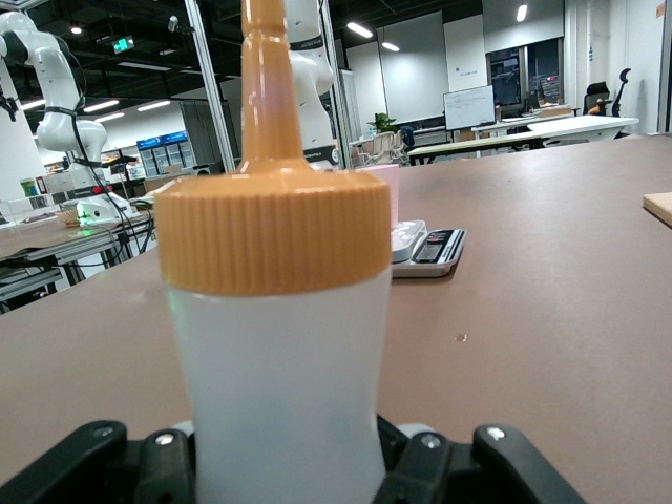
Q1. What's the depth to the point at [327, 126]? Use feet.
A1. 3.7

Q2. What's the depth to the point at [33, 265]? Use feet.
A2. 4.1

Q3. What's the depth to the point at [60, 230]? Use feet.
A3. 5.3

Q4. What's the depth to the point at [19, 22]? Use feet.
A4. 4.7

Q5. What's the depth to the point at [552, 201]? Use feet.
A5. 2.3

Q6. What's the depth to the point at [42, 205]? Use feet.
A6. 6.8

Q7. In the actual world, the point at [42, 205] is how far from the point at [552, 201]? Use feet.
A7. 7.7

